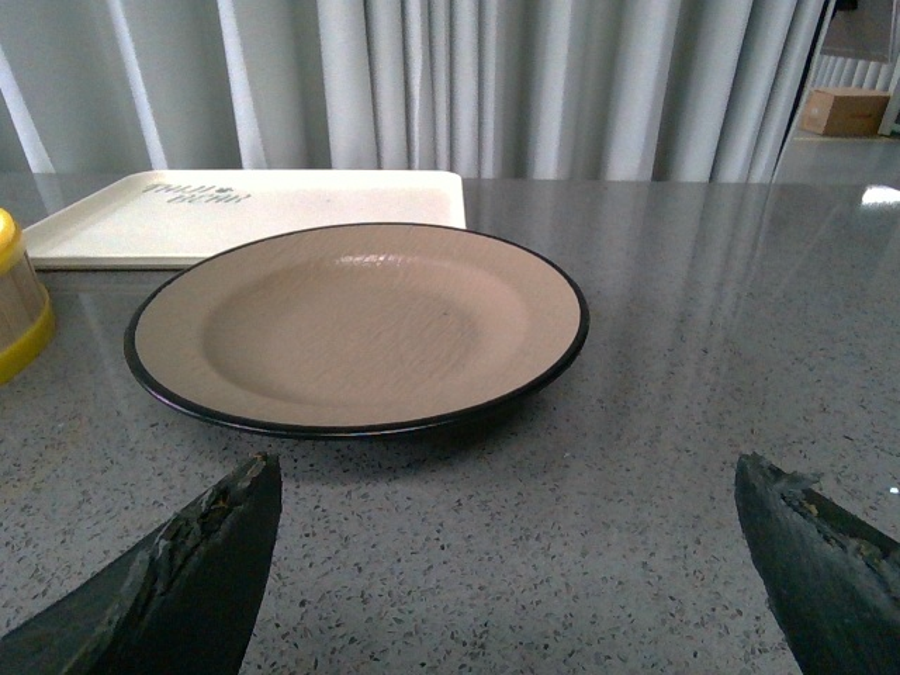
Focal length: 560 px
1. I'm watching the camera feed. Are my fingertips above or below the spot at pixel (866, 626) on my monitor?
Above.
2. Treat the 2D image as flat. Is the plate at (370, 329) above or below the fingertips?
Above.
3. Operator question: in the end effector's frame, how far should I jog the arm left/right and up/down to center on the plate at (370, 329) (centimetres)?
Left 5.4 cm, down 8.2 cm.
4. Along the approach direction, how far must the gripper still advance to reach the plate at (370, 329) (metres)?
0.203 m.
